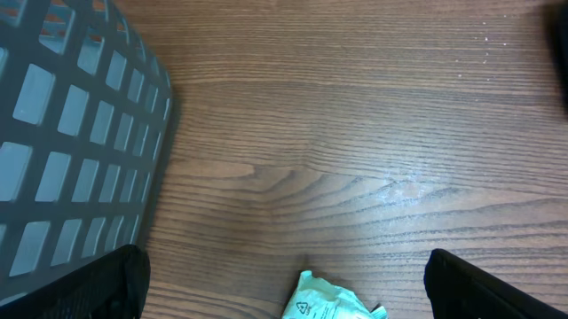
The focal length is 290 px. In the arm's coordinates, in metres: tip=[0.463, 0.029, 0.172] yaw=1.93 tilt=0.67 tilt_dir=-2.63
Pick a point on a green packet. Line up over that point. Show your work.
Green packet: at (322, 300)
Where the gripper would land: (306, 234)
Offset right in the image ≈ 0.014 m
Offset up in the image ≈ -0.051 m
Image right, in the arm's axes = (cos(yaw), sin(yaw)) = (cos(1.93), sin(1.93)) = (-0.352, 0.936)
Image up, in the arm's axes = (-sin(yaw), cos(yaw)) = (-0.936, -0.352)
Move = offset right · image right + offset up · image up = 0.014 · (-0.352, 0.936) + (-0.051) · (-0.936, -0.352) = (0.043, 0.031) m
New position = tip + move = (0.463, 0.029) + (0.043, 0.031) = (0.506, 0.060) m
Length of the move = √(0.043² + 0.031²) = 0.053 m
Lined up to begin with (within 0.02 m)? 0.053 ≥ 0.02, so no
